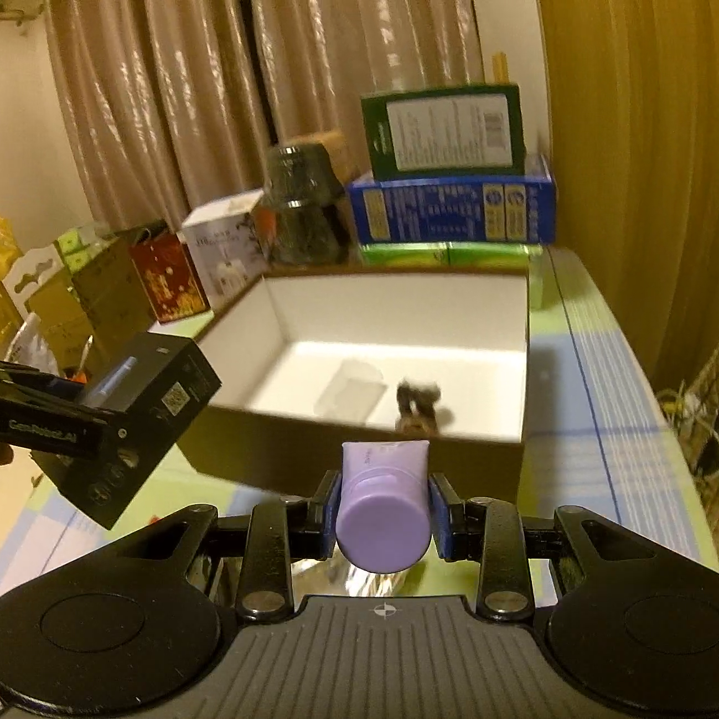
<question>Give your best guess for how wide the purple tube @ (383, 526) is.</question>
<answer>0.024 meters.</answer>
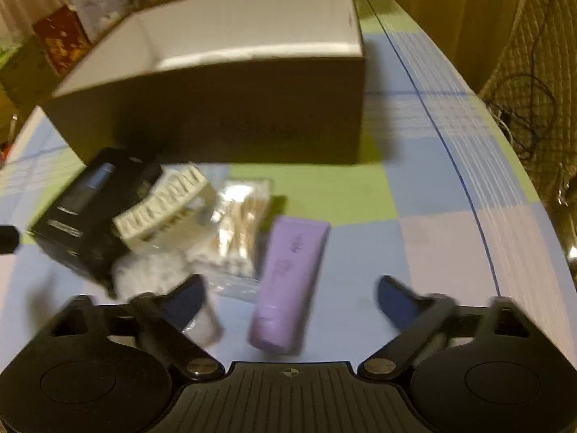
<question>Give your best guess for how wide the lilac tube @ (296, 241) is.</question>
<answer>0.035 meters.</answer>
